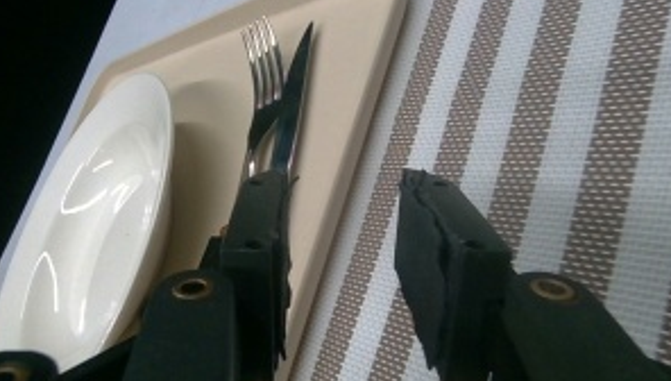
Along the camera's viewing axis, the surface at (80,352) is 0.28 m out.
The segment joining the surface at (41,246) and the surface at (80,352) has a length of 0.08 m.
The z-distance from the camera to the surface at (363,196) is 0.18 m.
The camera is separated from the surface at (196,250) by 0.24 m.
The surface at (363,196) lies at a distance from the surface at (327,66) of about 0.07 m.
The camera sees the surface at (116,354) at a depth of 0.07 m.
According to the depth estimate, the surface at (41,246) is 0.32 m from the camera.
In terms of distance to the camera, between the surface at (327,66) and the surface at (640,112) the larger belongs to the surface at (327,66).
